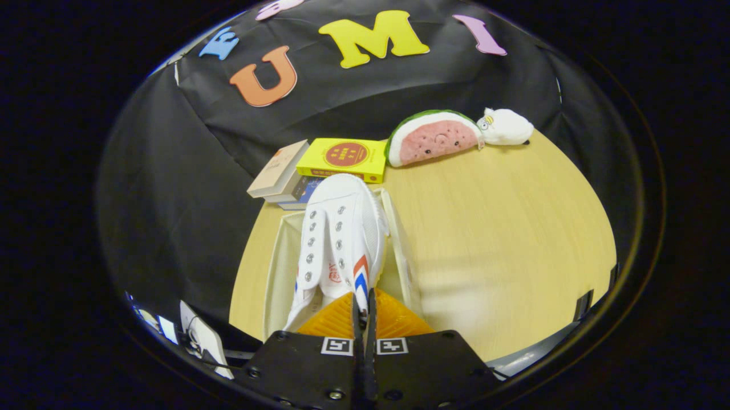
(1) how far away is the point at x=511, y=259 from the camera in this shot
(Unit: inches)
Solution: 10.1 inches
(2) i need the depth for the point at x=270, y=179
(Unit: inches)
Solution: 20.9 inches
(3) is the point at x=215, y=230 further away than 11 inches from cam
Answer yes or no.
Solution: yes
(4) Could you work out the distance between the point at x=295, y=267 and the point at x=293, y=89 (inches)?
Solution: 29.8 inches
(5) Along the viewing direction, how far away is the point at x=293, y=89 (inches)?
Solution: 21.5 inches
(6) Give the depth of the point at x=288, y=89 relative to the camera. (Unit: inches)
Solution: 21.5 inches
